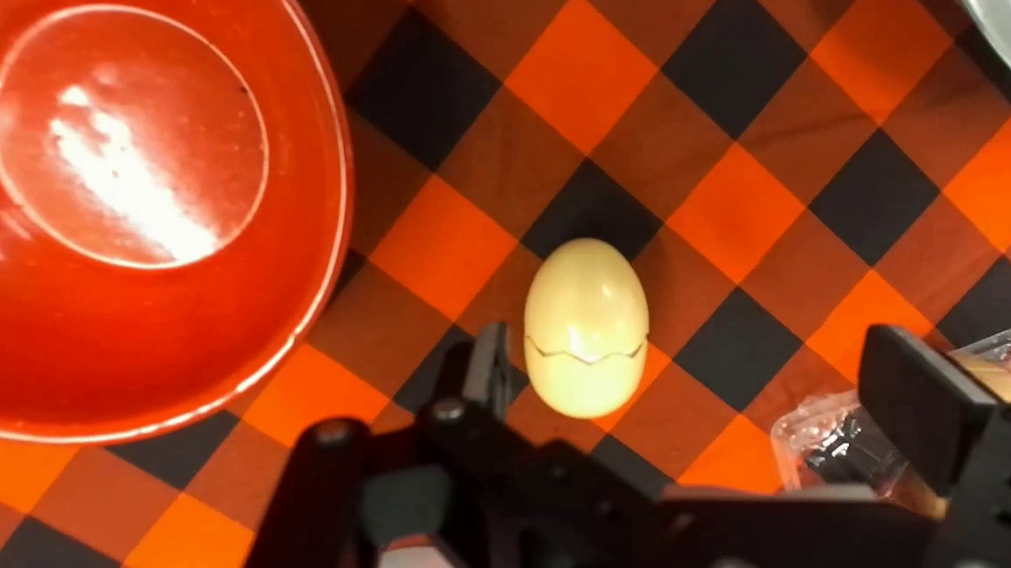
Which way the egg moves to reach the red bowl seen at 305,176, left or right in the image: left.
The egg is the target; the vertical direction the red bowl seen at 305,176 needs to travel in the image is down.
